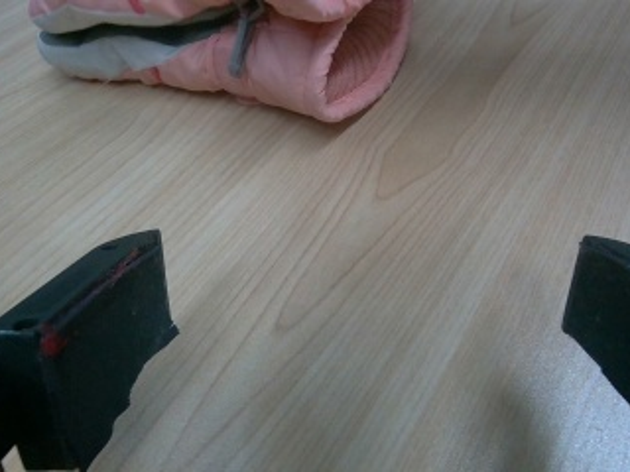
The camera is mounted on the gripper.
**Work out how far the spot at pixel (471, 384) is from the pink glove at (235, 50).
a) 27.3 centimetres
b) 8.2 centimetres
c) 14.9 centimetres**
c) 14.9 centimetres

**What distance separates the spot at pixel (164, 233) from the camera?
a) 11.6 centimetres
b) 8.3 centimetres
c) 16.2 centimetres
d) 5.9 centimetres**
c) 16.2 centimetres

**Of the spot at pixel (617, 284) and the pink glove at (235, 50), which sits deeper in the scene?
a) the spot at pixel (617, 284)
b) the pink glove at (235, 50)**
b) the pink glove at (235, 50)

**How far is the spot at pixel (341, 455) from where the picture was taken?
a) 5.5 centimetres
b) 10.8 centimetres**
b) 10.8 centimetres

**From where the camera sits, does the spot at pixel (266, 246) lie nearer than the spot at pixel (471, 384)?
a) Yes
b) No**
b) No

